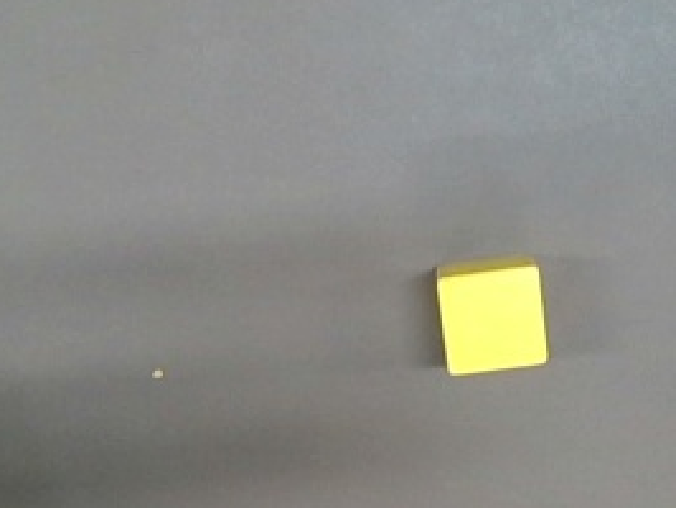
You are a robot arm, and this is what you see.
the yellow block at (x=491, y=300) width estimate (cm): 5
the yellow block at (x=491, y=300) camera range (cm): 48
